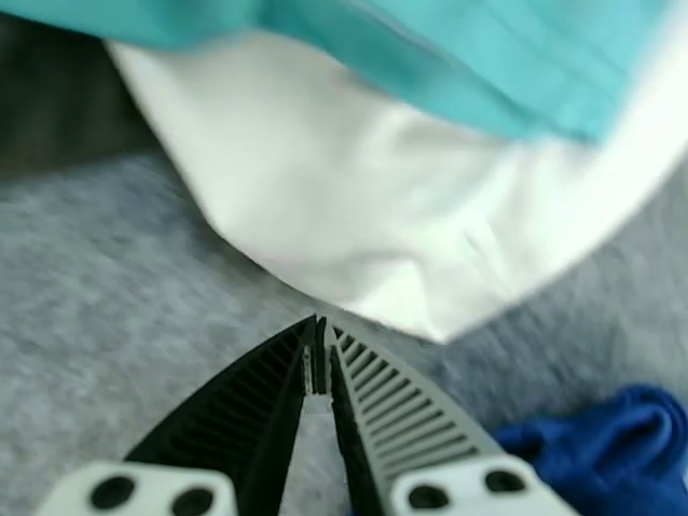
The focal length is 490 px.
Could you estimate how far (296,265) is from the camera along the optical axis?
4.50 inches

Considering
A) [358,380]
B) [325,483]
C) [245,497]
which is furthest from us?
[325,483]

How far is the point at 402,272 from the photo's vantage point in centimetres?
12.0

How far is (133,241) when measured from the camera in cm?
11.8

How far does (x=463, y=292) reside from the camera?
0.420ft

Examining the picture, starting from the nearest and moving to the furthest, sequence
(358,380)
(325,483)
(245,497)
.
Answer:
1. (245,497)
2. (358,380)
3. (325,483)

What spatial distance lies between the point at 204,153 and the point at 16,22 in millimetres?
48

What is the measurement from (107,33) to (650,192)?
0.443 ft

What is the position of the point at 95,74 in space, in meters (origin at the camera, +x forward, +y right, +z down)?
(0.109, -0.055, -0.041)

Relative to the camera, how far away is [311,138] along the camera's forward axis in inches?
4.39

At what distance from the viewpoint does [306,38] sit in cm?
10.4

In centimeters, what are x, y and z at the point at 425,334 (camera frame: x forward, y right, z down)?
(12.9, 2.1, 2.0)

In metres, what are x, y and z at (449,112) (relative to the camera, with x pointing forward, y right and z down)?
(0.106, 0.023, -0.031)

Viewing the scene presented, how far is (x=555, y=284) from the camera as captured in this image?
13.4 cm

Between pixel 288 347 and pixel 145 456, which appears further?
pixel 288 347

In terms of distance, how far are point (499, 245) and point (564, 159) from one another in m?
0.03

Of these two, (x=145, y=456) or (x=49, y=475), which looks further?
(x=49, y=475)

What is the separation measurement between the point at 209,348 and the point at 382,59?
3.16 inches

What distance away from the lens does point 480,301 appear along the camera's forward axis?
0.13 meters

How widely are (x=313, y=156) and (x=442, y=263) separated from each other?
41mm

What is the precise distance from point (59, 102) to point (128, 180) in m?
0.02

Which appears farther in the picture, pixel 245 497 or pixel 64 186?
pixel 64 186

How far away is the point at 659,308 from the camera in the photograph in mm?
140
